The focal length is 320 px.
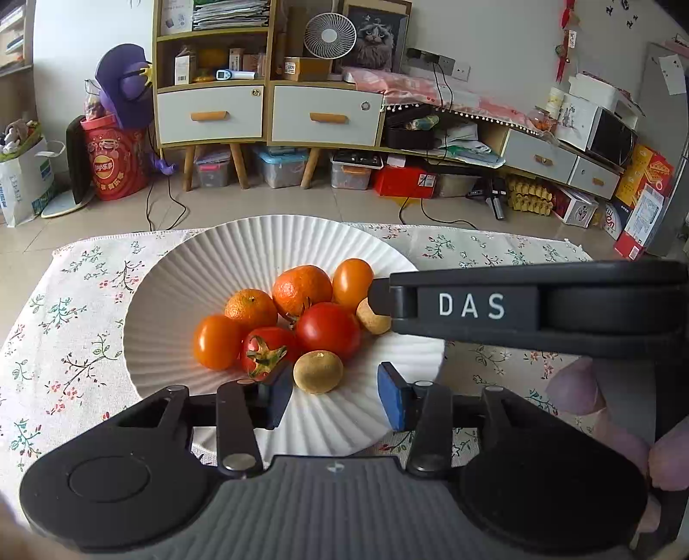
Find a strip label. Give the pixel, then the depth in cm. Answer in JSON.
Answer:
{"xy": [471, 306], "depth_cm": 7.3}

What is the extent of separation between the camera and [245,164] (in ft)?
3.34

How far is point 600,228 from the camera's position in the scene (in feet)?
4.47

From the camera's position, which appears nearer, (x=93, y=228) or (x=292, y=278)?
(x=292, y=278)

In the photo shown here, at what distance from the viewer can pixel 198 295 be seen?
21.0 cm

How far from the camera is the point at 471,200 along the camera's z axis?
1194 mm

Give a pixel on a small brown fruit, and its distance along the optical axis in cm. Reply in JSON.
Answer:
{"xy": [318, 371], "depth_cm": 16.2}

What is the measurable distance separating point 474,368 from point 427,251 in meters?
0.14

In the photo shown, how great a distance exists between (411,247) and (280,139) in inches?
31.00

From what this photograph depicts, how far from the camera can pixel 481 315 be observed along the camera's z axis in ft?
0.23

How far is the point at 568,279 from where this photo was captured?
49mm

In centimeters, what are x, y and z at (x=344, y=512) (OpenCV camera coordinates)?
(0.2, 3.8, 4.7)

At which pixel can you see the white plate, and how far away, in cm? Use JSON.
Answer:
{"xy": [172, 310], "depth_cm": 19.2}

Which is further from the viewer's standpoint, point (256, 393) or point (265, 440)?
point (265, 440)

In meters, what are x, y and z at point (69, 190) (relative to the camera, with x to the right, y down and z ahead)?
(-1.127, -0.445, 0.955)

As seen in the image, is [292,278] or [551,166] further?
[551,166]

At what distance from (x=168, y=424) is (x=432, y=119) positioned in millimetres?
1099

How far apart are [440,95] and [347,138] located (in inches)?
14.06

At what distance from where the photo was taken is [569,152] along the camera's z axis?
1.02m

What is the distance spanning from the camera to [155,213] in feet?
2.90
